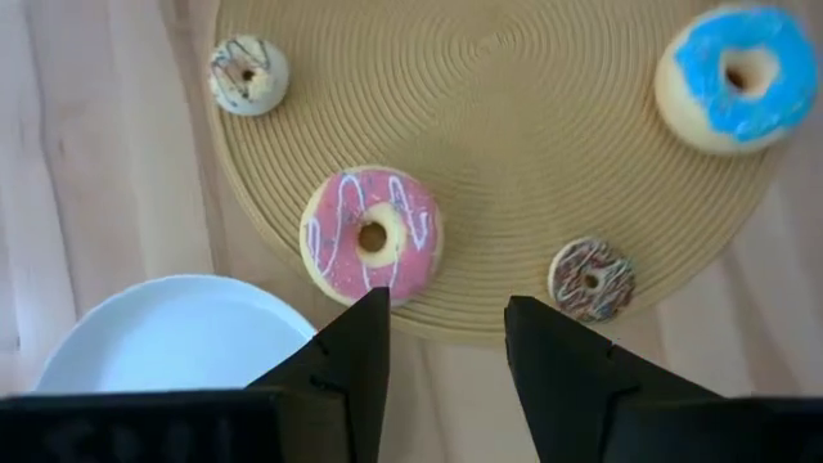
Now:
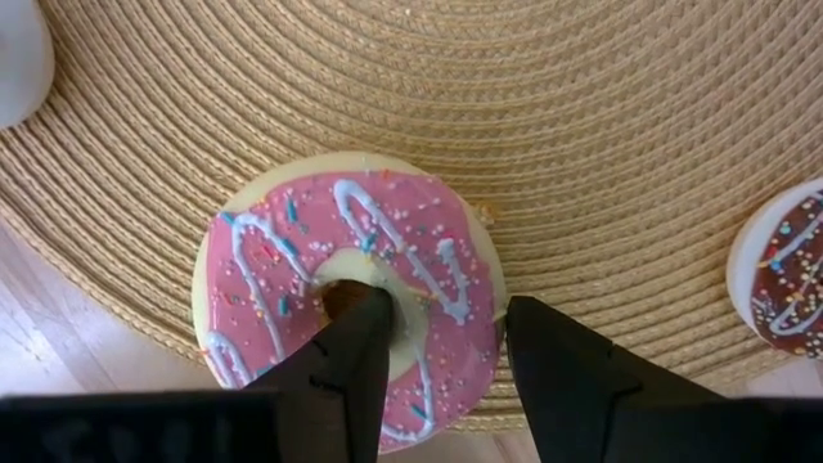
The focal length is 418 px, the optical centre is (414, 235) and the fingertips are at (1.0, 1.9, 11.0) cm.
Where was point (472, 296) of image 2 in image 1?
[427, 240]
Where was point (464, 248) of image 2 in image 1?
[430, 219]
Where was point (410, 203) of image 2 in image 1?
[416, 194]
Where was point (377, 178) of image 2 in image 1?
[407, 180]
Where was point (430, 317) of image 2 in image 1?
[407, 242]
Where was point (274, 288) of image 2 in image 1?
[348, 208]
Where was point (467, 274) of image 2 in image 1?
[428, 230]
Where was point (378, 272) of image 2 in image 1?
[393, 215]
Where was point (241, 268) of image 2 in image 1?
[339, 194]
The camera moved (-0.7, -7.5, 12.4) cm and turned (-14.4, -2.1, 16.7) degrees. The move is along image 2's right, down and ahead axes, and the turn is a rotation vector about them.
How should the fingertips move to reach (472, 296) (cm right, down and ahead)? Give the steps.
Same point in image 1: (427, 240)
Lens distortion: small
With the camera's turn undone = (427, 240) rotated by (14.4, 2.1, -16.7) degrees = (428, 128)
Shift in y = 128 - 296 = -168 px
Pixels from centre = 128 - 235 = -107 px
Depth = (focal length × move down - pixels from centre × move ahead) / shift = (418 × (-7.5) - (-107) × 12.4) / (-168) = (-3135 - (-1326.8)) / (-168) = -1808.2 / (-168) = 10.8 cm
Right of the camera = (x - centre x) × depth / focal length = (472 - 414) × 10.8 / 418 = 1.5 cm
Down from the camera = (y - centre y) × depth / focal length = (296 - 235) × 10.8 / 418 = 1.6 cm
From the fingertips = (right, down, depth) - fingertips = (1.5, 1.6, 10.8) - (1.0, 1.9, 11.0) = (0.5, -0.3, -0.2) cm
Would closing now pinch that exact spot? yes
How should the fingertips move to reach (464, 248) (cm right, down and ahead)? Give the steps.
Same point in image 1: (430, 219)
Lens distortion: small
With the camera's turn undone = (430, 219) rotated by (14.4, 2.1, -16.7) degrees = (425, 105)
Shift in y = 105 - 248 = -143 px
Pixels from centre = 105 - 235 = -130 px
Depth = (focal length × move down - pixels from centre × move ahead) / shift = (418 × (-7.5) - (-130) × 12.4) / (-143) = (-3135 - (-1612)) / (-143) = -1523 / (-143) = 10.7 cm
Right of the camera = (x - centre x) × depth / focal length = (464 - 414) × 10.7 / 418 = 1.3 cm
Down from the camera = (y - centre y) × depth / focal length = (248 - 235) × 10.7 / 418 = 0.3 cm
From the fingertips = (right, down, depth) - fingertips = (1.3, 0.3, 10.7) - (1.0, 1.9, 11.0) = (0.3, -1.6, -0.3) cm
Would closing now pinch that exact spot? maybe
